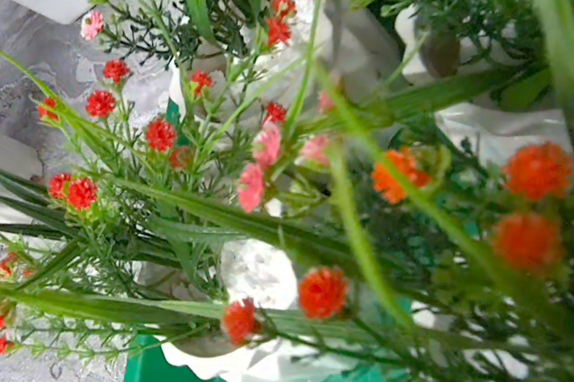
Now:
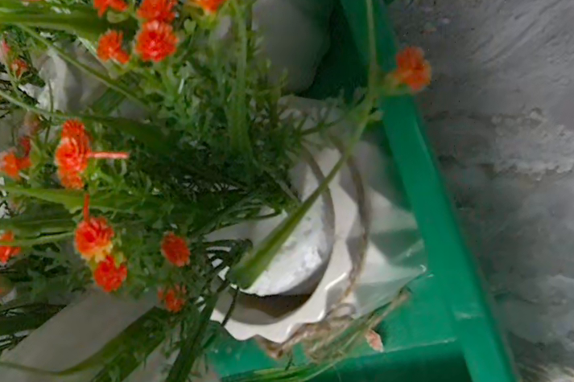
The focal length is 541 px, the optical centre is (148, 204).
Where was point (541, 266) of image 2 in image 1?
out of view
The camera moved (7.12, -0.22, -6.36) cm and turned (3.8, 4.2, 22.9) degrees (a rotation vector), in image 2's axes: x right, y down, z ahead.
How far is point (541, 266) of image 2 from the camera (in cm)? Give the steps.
Match in image 1: out of view, so can't triangulate
Estimated depth ≈ 21.0 cm
